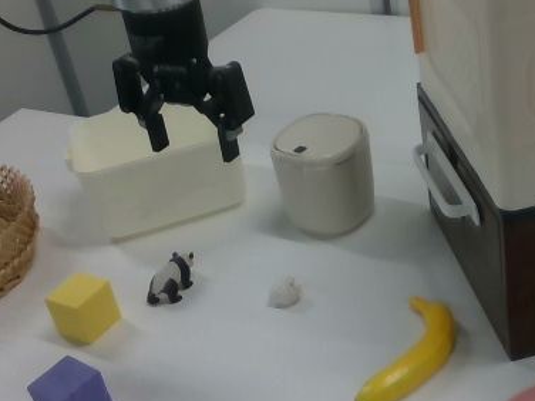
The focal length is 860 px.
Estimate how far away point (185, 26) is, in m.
0.814
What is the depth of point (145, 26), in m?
0.804
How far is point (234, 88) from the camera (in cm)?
83.7
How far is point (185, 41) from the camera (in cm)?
82.0
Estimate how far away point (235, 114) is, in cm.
84.3
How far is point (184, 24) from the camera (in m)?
0.812
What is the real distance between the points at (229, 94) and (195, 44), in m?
0.057
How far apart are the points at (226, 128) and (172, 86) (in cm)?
6.7
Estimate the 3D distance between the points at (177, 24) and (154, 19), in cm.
2.1
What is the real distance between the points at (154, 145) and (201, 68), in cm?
12.4
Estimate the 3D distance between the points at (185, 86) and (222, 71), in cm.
4.6
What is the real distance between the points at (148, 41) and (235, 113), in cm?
10.5
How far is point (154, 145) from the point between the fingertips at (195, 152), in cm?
4.6
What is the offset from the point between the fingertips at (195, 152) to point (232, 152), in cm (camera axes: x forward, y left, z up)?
-3.4, -4.4, -0.2
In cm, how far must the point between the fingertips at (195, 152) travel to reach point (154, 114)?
5.9
